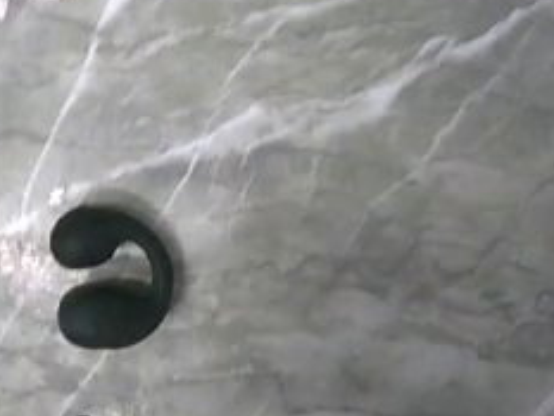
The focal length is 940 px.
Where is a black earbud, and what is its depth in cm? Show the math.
Position in the image: (103, 314)
Edge pixels: (108, 207), (122, 347)
Apparent size = sqrt((122 - 108)**2 + (347 - 207)**2) = 141 px
Real size ~ 2.7 cm
Distance from the camera = focal length * real size / apparent size = 940 * 2.7 / 141 = 18.0 cm
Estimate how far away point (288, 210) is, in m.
0.17
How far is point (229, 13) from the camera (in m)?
0.16
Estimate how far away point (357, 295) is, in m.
0.17
